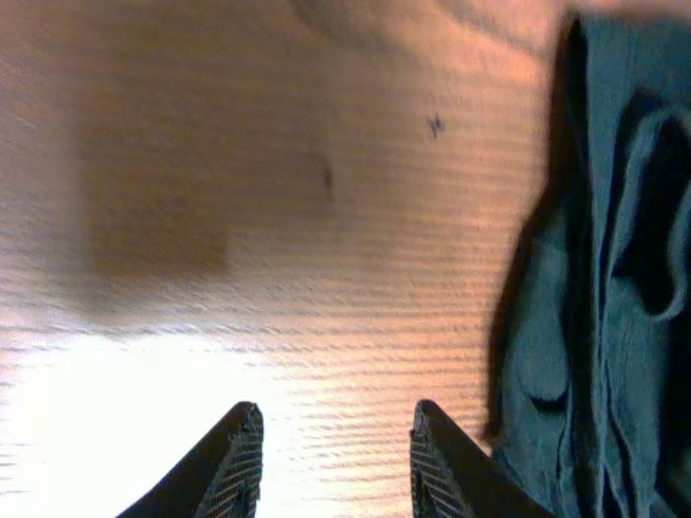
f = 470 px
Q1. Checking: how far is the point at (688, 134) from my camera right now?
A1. around 16.4 cm

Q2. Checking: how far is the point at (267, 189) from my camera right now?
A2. around 12.8 cm

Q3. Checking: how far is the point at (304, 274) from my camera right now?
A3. around 13.6 cm

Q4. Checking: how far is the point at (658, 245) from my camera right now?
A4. around 16.9 cm

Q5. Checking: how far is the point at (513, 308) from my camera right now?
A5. around 16.6 cm

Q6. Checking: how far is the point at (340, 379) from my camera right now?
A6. around 14.6 cm

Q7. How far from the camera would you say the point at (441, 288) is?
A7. around 15.4 cm

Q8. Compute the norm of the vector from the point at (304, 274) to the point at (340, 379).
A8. around 3.6 cm

